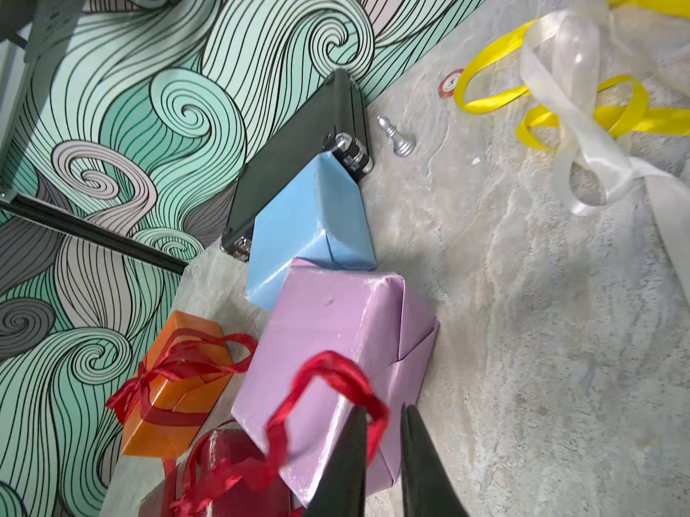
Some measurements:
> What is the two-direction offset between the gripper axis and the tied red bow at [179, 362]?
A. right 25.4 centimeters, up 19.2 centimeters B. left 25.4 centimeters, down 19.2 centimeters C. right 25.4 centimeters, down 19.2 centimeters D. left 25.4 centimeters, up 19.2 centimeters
B. left 25.4 centimeters, down 19.2 centimeters
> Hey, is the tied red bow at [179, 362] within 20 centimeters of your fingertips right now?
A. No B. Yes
A. No
